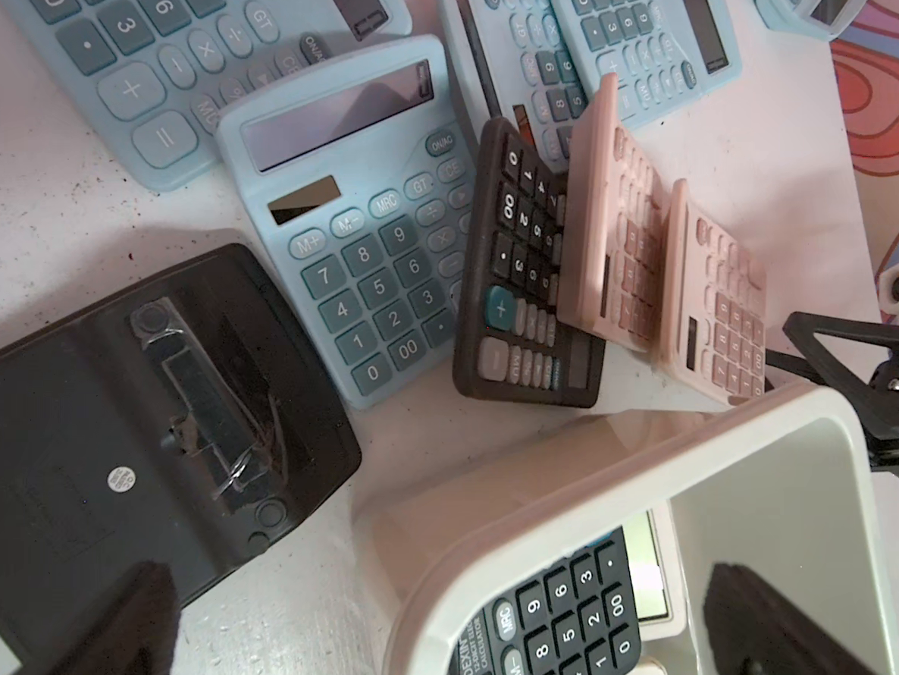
Compared with the jaws, the face-down black calculator @ <106, 428> is off to the left.
The face-down black calculator @ <106, 428> lies ahead of the gripper tips, along the gripper axis, by 9.2 cm.
